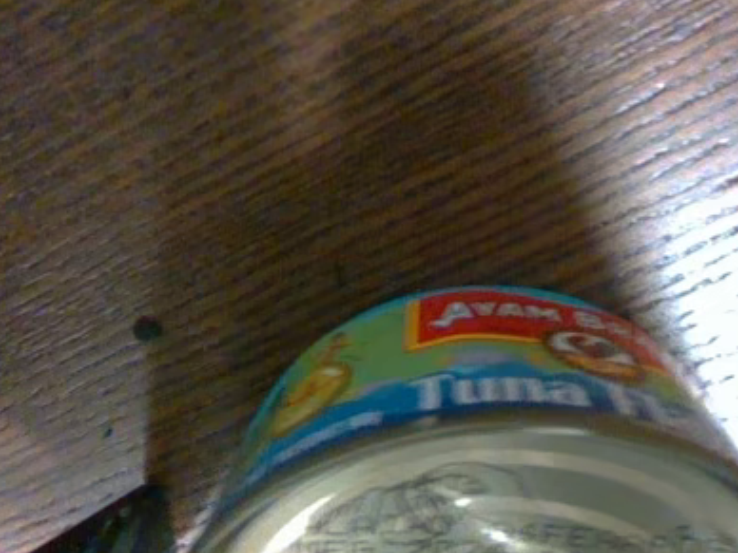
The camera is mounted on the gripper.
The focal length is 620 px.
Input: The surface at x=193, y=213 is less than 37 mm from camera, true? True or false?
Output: false
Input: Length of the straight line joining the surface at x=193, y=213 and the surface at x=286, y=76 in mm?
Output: 21
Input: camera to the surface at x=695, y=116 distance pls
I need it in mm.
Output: 71
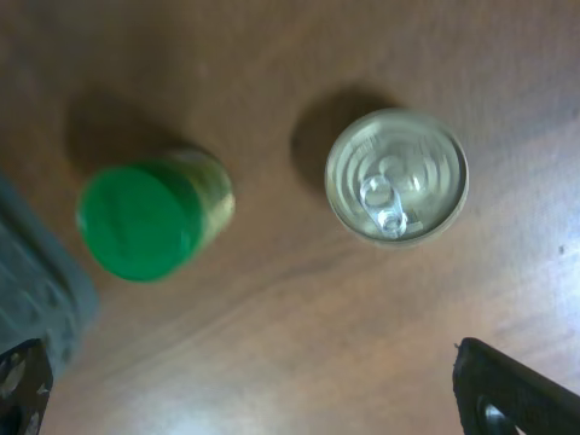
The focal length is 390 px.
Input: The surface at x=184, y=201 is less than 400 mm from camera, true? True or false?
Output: true
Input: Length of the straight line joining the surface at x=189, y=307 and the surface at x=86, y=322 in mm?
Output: 92
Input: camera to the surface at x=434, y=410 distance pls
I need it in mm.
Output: 301
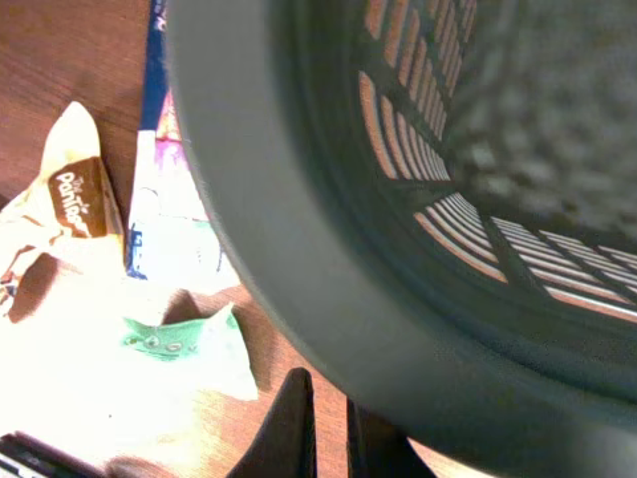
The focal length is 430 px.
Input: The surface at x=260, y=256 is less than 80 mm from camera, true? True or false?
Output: true
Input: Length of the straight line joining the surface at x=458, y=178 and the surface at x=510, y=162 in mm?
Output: 36
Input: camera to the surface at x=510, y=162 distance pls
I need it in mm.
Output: 280
